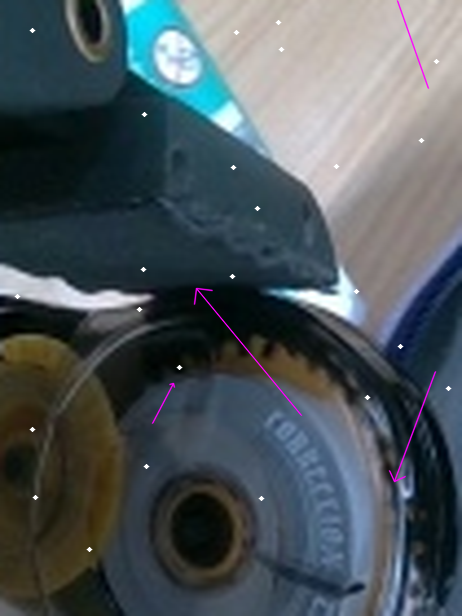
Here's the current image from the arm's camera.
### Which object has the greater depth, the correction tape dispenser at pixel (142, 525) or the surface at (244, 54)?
surface at (244, 54)

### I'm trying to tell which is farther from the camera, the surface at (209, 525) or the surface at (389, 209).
surface at (389, 209)

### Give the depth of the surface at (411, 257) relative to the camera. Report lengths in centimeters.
23.7

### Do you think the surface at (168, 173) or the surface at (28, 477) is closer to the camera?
surface at (168, 173)

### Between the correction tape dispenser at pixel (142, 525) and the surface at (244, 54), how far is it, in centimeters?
14.6

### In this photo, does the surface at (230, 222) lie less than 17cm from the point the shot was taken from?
Yes.

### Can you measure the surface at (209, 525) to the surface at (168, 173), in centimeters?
3.3

